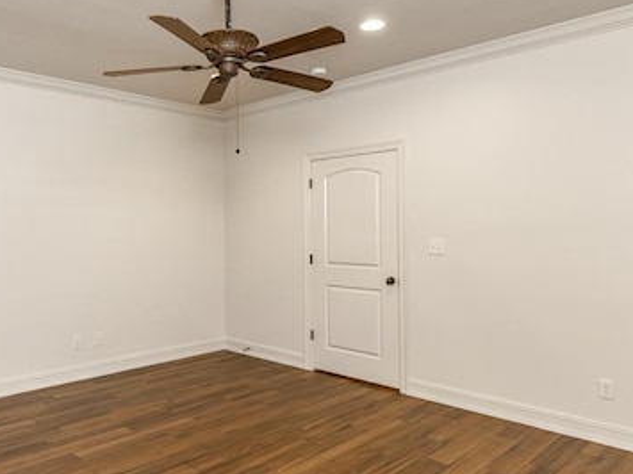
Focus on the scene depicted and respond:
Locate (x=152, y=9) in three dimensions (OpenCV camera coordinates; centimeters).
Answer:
(-105, -145, 321)

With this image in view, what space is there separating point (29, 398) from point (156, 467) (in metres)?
1.85

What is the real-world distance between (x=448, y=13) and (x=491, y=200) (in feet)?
4.90

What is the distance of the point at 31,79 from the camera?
4.38m

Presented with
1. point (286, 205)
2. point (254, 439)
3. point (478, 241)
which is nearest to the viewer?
point (254, 439)

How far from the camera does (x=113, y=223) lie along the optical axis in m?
5.13

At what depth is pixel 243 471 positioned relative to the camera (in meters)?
3.16

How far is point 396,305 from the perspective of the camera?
4907 millimetres

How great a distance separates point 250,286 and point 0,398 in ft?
9.19

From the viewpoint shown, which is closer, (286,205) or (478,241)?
(478,241)

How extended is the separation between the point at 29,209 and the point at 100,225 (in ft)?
2.41

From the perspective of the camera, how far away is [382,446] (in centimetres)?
365

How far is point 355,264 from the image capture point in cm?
521

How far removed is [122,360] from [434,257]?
319 cm

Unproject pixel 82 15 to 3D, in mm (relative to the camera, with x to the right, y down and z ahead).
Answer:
(-1530, -1454, 3234)

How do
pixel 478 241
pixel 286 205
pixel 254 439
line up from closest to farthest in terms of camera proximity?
pixel 254 439 < pixel 478 241 < pixel 286 205

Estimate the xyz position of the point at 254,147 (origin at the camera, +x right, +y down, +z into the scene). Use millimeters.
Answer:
(-738, -1030, 5971)

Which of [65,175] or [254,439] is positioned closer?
[254,439]

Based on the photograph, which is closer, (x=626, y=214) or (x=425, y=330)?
(x=626, y=214)

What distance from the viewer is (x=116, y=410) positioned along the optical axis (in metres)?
4.05

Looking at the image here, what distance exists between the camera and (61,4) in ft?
10.1

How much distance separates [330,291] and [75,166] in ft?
9.16

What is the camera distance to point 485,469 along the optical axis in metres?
3.40
